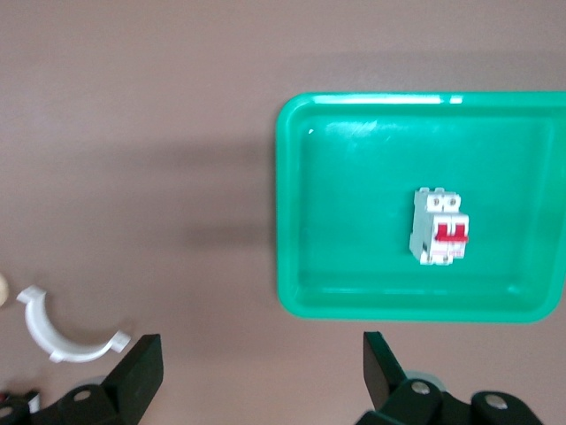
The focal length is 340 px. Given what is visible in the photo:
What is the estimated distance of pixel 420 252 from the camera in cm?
37.8

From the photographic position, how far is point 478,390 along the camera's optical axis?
1.533 ft

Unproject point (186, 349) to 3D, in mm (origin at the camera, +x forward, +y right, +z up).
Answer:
(476, -138, -189)

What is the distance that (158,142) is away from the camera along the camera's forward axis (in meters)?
0.404

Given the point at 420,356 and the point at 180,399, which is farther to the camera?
the point at 180,399

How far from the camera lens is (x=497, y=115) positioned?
0.372 metres

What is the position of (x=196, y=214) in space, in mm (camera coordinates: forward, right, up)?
(424, -109, -1)

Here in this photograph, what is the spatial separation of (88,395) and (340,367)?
422mm

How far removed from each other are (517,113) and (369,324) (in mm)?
302

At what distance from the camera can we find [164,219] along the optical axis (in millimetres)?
428

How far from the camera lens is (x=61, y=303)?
18.41 inches

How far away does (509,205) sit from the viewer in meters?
0.401

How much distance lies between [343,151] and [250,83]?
0.130m

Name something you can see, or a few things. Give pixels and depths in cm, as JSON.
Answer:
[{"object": "green tray", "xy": [293, 221], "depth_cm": 40.1}]

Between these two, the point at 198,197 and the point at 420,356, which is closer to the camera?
the point at 198,197

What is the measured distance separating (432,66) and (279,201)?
0.221 metres

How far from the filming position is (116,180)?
419mm

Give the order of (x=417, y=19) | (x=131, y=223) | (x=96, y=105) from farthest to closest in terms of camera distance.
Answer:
1. (x=131, y=223)
2. (x=96, y=105)
3. (x=417, y=19)
